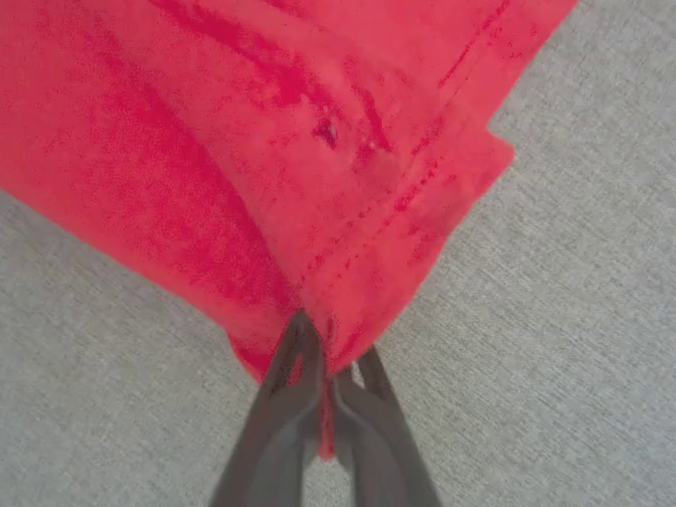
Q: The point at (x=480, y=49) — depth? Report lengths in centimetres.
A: It's 16.3 cm away.
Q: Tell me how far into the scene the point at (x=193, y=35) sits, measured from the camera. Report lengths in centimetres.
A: 14.5 cm, roughly.
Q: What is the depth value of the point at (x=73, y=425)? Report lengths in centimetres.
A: 15.8 cm or so.
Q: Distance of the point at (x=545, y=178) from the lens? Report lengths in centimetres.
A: It's 16.6 cm away.
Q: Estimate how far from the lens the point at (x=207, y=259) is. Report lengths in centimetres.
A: I'd estimate 14.6 cm.
